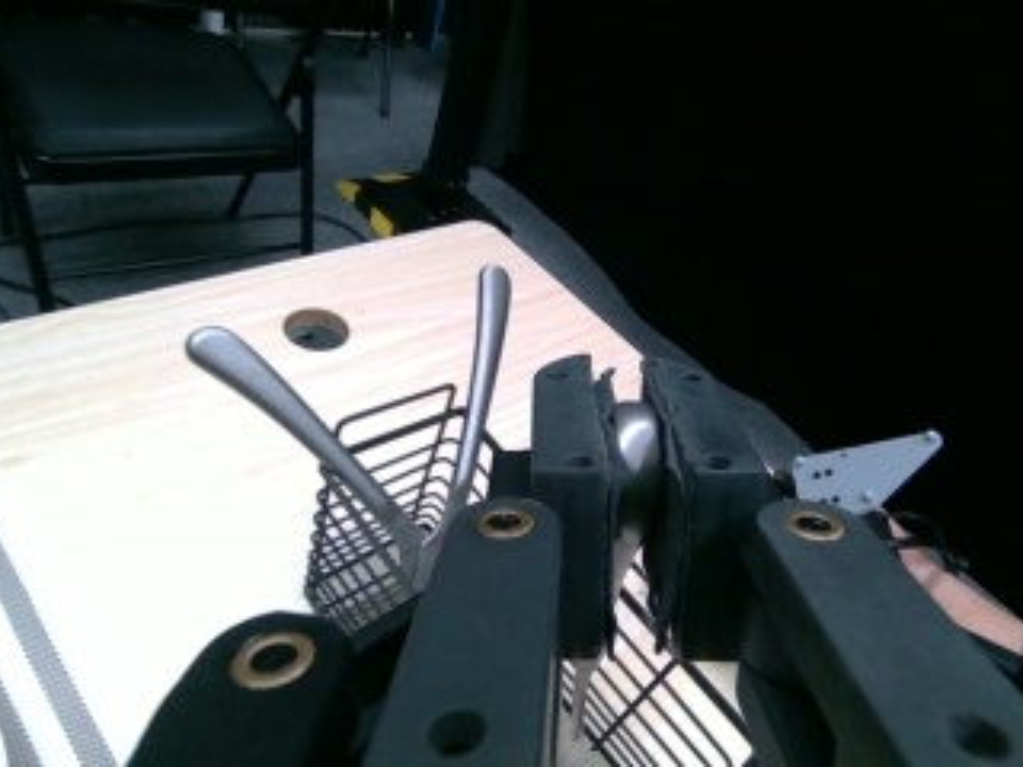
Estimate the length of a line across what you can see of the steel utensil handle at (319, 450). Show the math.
True size ~ 13.3 cm
Edges: (198, 329), (417, 548)
Size in the image = sqrt((417 - 198)**2 + (548 - 329)**2) = 310 px
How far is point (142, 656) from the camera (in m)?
0.34
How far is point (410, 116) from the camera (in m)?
2.23
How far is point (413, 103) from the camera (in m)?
2.30
